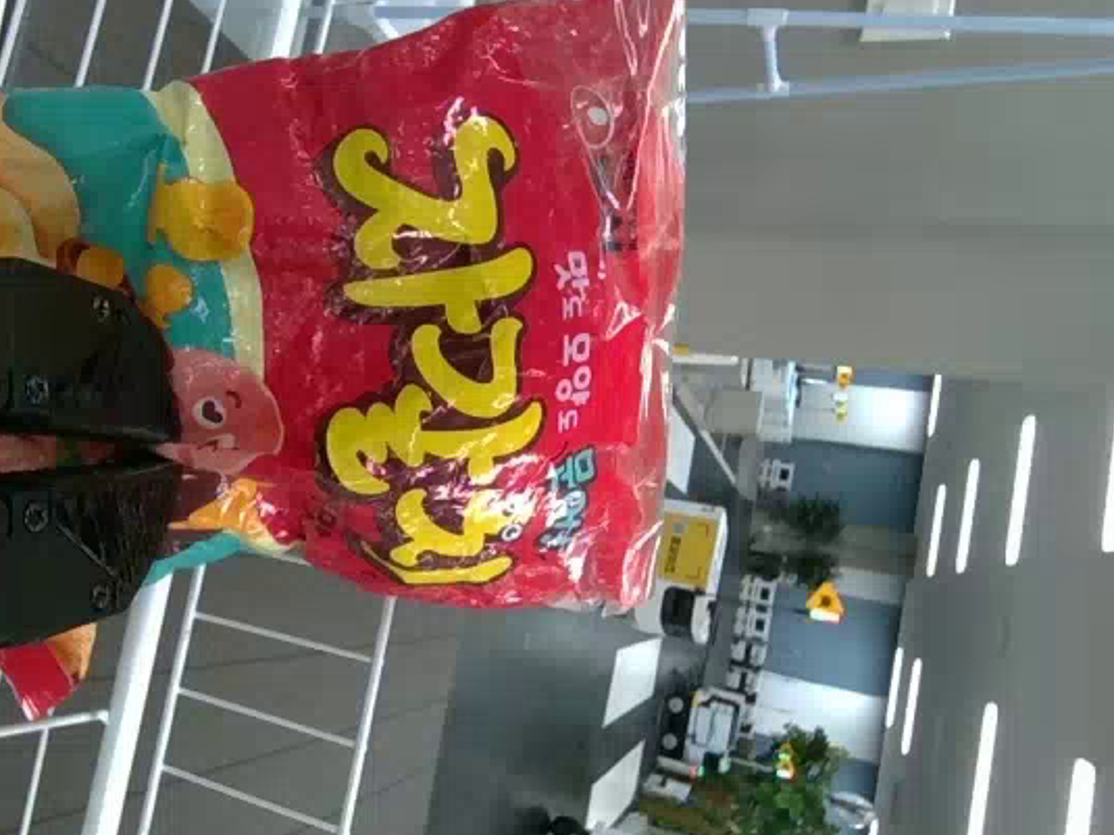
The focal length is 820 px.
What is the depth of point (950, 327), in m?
1.505
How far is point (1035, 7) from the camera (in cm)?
114.1
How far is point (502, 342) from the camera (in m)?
0.190
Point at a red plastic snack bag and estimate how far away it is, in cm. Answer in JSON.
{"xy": [463, 186], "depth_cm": 18.4}
